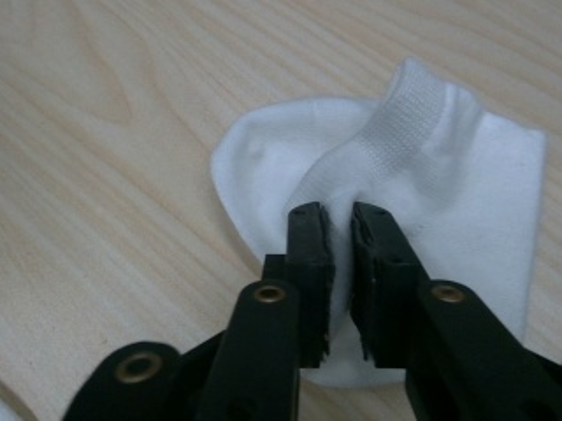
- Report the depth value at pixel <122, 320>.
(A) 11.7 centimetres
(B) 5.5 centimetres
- A
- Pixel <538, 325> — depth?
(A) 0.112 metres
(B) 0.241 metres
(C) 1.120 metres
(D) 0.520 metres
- A
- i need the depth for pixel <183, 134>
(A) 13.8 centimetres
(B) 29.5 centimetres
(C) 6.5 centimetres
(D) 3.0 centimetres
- A
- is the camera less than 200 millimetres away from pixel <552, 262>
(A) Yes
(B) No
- A
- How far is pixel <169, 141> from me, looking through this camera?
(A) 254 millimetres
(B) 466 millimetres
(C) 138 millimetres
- C
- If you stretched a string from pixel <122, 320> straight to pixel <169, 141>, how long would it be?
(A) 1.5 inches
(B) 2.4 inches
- B
